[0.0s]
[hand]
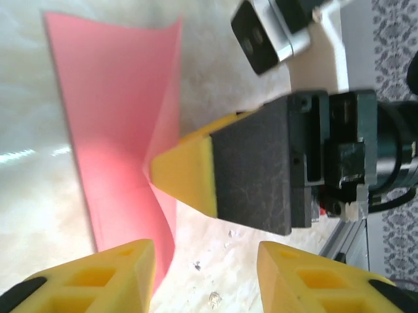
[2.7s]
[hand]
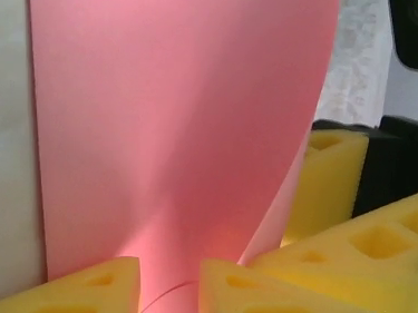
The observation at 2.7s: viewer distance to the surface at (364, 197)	0.14 m.
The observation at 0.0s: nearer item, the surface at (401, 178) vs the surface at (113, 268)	The surface at (113, 268).
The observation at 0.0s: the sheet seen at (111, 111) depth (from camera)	0.15 m.
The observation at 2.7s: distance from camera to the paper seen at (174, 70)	0.10 m.
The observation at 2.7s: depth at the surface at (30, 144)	0.07 m.
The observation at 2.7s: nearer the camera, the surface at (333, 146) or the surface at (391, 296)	The surface at (391, 296).
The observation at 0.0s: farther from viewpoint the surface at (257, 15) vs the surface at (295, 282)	The surface at (257, 15).
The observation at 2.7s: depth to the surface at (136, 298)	0.08 m.
